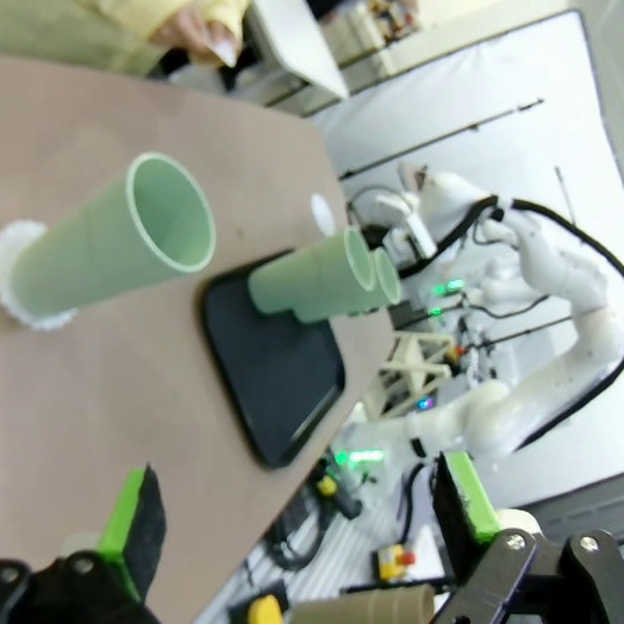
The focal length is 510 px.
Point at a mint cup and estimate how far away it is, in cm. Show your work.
Position in the image: (154, 196)
Opposite edges: (80, 207), (143, 286)
Apparent span = sqrt((143 - 80)^2 + (286 - 207)^2) = 101 px
Actual span ≈ 7.1 cm
Depth = focal length * actual span / apparent span = 510 * 7.1 / 101 = 35.9 cm
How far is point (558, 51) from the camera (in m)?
2.532
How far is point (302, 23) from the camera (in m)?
1.524
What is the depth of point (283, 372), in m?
0.725
